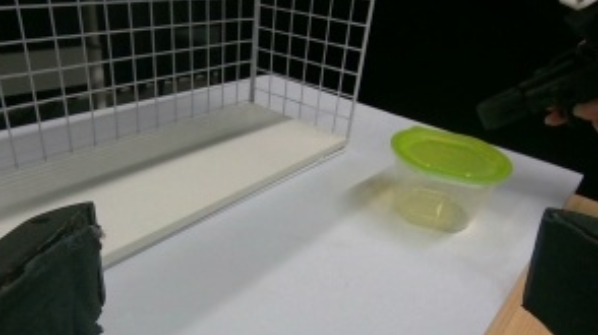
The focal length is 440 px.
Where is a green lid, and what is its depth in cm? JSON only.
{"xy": [450, 155], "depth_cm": 39.3}
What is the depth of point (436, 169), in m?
0.35
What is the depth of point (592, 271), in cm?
7.4
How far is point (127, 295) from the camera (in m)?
0.28
